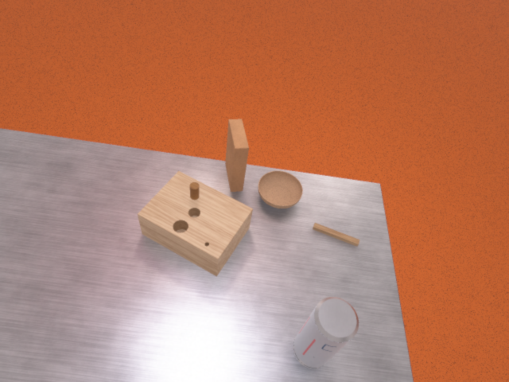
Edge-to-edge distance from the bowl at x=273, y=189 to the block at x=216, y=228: 52 mm
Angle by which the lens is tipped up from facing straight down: 39°
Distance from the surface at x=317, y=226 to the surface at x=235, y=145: 208 mm
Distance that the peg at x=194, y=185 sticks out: 28 mm
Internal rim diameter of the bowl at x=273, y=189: 81 mm
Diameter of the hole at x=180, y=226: 24 mm
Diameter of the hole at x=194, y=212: 19 mm
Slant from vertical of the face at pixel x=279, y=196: 90°
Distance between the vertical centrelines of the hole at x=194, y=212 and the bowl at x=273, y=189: 174 mm
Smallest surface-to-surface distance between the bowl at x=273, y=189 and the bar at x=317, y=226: 47 mm
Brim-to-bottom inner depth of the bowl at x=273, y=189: 24 mm
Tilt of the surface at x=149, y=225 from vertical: 1°
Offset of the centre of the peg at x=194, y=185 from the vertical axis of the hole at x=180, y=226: 62 mm
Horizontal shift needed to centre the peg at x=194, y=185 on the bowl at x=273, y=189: 163 mm
